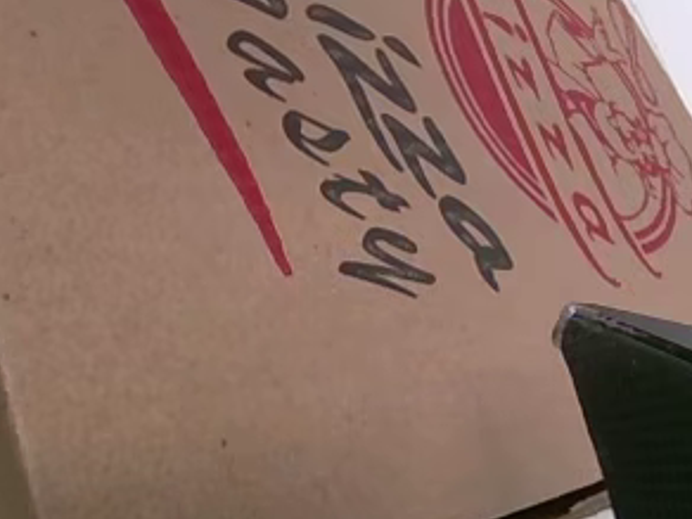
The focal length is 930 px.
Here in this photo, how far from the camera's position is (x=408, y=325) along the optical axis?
0.404 feet

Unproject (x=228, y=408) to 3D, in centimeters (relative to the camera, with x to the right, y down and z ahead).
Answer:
(-1.2, 1.6, 9.7)

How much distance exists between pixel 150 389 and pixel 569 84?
0.126 metres

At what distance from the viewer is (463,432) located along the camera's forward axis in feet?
0.393

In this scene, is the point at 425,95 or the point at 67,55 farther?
the point at 425,95

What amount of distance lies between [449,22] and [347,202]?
5.8 centimetres

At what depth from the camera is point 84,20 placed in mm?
109

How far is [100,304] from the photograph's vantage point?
9.2 cm

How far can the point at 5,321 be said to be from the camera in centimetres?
8.4

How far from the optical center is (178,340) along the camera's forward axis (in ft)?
0.317

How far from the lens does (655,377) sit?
0.090 metres

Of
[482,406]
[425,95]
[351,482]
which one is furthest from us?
[425,95]

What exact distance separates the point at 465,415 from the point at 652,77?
0.126 m

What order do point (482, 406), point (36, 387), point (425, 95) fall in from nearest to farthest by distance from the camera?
point (36, 387), point (482, 406), point (425, 95)

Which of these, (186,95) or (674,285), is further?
(674,285)

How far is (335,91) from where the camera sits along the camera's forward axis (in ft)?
0.449

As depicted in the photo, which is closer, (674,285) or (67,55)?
(67,55)

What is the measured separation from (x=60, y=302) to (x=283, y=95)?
51mm

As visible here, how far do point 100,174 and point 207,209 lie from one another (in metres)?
0.014

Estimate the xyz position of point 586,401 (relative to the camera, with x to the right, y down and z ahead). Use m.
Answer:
(0.025, 0.015, 0.106)

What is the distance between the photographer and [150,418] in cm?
9.0

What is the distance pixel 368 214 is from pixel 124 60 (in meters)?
0.039

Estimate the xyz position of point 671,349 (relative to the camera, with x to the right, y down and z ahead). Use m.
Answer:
(0.028, 0.008, 0.088)
